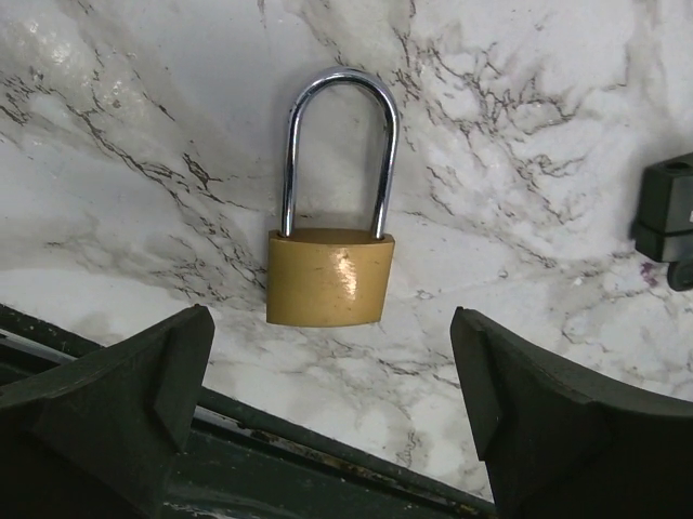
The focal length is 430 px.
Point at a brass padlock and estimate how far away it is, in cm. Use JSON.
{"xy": [328, 275], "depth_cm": 19.1}
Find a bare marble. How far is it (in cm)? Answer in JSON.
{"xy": [145, 107], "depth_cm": 15.6}
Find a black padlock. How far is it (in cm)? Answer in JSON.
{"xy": [663, 229], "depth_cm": 21.3}
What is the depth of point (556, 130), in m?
0.195
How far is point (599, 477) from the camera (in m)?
0.066
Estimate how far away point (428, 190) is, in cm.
19.8
